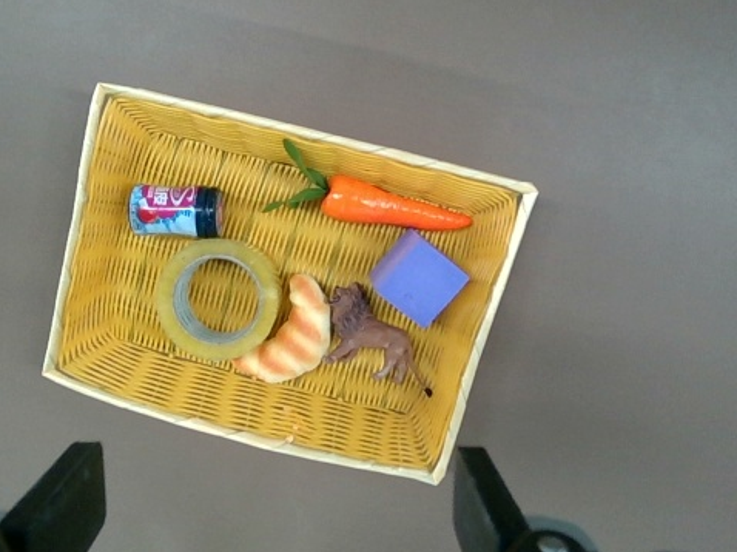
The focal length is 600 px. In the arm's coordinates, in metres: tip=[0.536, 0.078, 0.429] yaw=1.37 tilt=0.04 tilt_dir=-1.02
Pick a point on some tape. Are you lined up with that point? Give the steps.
Tape: at (176, 306)
Going straight down, the gripper lands at: (322, 241)
Error right in the image ≈ -0.133 m
Error up in the image ≈ -0.053 m
Image right, in the arm's axes = (cos(yaw), sin(yaw)) = (cos(1.37), sin(1.37)) = (0.199, 0.980)
Image up, in the arm's axes = (-sin(yaw), cos(yaw)) = (-0.980, 0.199)
Move = error right × image right + error up × image up = -0.133 × (0.199, 0.980) + (-0.053) × (-0.980, 0.199) = (0.025, -0.141) m
New position = tip + move = (0.536, 0.078) + (0.025, -0.141) = (0.561, -0.063) m
Distance to move = √(0.025² + (-0.141)²) = 0.143 m
Lined up (within 0.02 m)? 0.143 ≥ 0.02, so no
